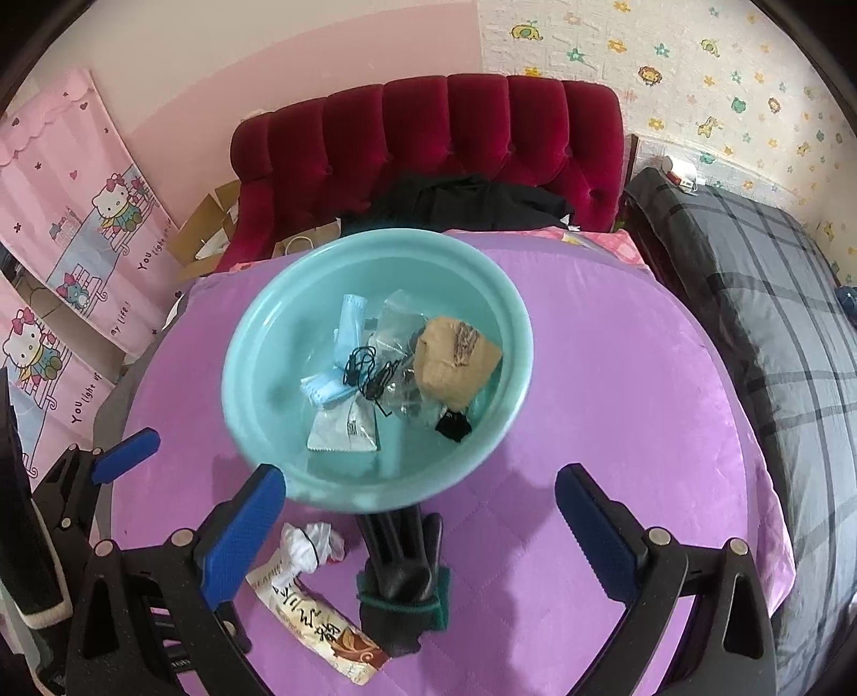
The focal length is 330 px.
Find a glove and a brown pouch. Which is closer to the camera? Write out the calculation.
Glove: at (403, 585), depth ≈ 21.5 cm
Brown pouch: at (453, 361), depth ≈ 26.1 cm
Depths: 21.5 < 26.1
Closer to the camera: glove
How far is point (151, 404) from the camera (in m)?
0.367
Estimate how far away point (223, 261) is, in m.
0.830
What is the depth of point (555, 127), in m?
0.687
